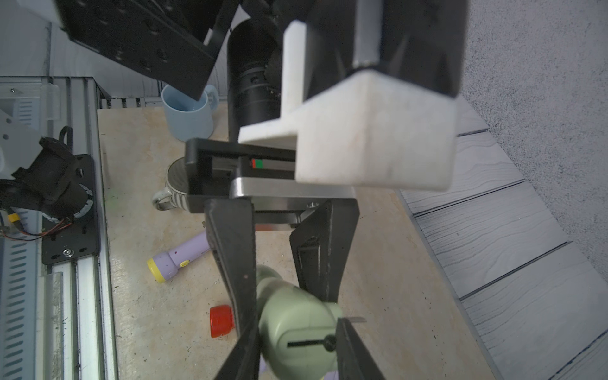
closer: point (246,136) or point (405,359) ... Point (246,136)
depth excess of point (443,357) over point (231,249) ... 37.0 cm
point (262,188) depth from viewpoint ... 10.9 cm
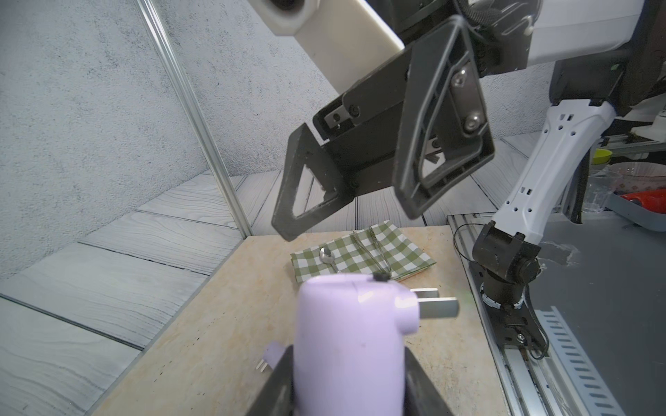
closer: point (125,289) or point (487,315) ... Point (487,315)
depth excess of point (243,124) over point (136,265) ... 18.0 cm
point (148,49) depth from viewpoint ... 60.1 cm
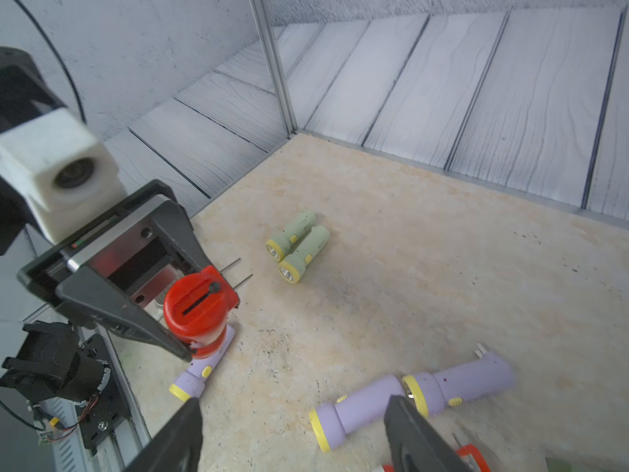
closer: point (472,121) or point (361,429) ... Point (361,429)
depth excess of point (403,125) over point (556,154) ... 16.1 cm
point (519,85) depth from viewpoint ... 46.1 cm
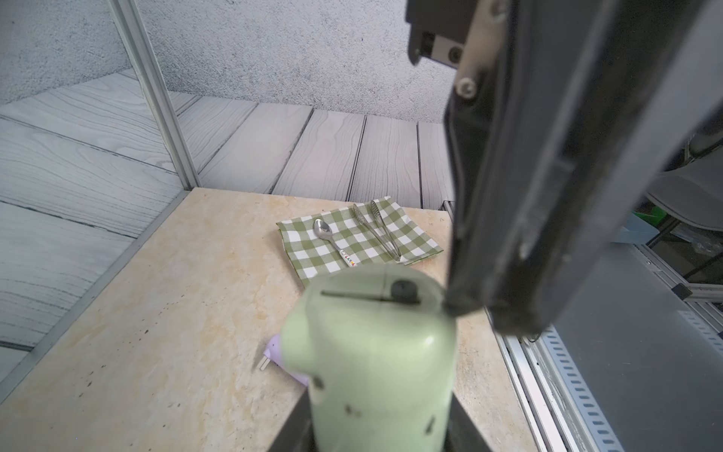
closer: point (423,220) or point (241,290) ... Point (241,290)
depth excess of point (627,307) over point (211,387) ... 20.1 cm
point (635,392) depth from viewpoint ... 42.1 cm
